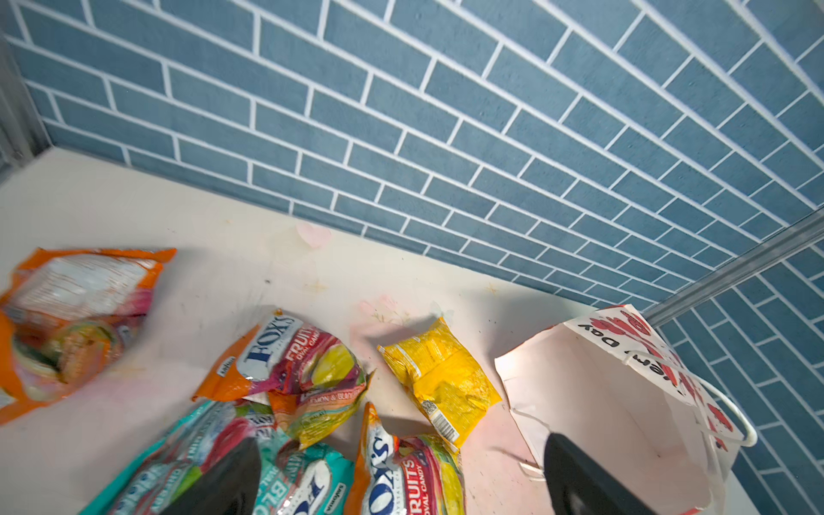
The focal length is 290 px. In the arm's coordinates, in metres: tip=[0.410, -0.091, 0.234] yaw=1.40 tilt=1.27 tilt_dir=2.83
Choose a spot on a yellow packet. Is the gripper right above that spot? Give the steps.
Yellow packet: pixel (441, 379)
Spot straight below the gripper: below the picture
Error right in the picture ≈ 0.131 m
Error up in the picture ≈ 0.128 m
Picture right, in the arm's axes = (cos(yaw), sin(yaw)) = (cos(1.40), sin(1.40)) = (0.170, 0.985)
Picture up, in the arm's axes = (-sin(yaw), cos(yaw)) = (-0.985, 0.170)
Move = error right · picture right + error up · picture up = 0.131 · (0.170, 0.985) + 0.128 · (-0.985, 0.170) = (-0.104, 0.151) m
New position = tip + move = (0.410, -0.091) + (-0.104, 0.151) = (0.306, 0.060) m
Distance to move = √((-0.104)² + 0.151²) = 0.183 m
Lined up (within 0.02 m)? 0.183 ≥ 0.02, so no
